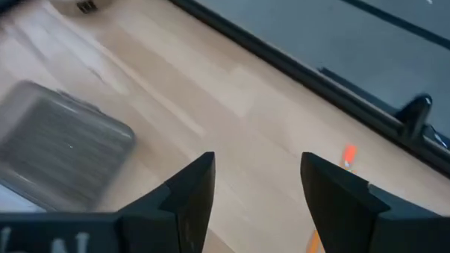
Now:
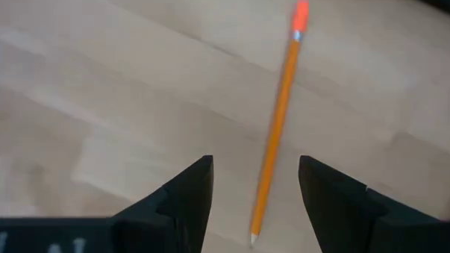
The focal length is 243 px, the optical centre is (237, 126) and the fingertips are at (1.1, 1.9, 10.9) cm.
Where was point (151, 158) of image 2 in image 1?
[242, 212]
